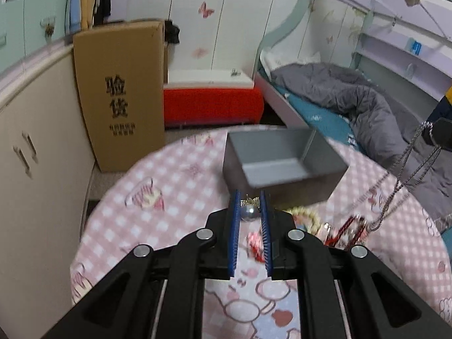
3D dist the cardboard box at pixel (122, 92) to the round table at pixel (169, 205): 83.7 cm
